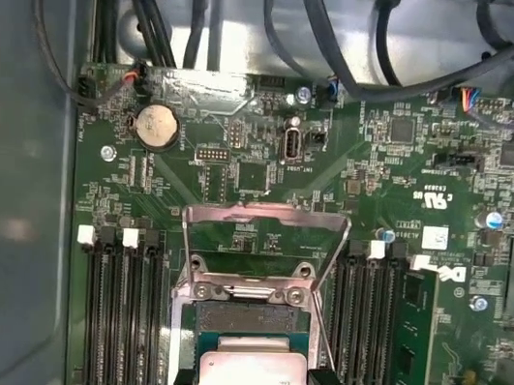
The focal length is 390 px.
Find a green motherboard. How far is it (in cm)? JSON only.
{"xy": [410, 169], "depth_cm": 19.7}
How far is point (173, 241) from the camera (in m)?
0.20
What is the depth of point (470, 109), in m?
0.18
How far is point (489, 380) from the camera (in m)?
0.18
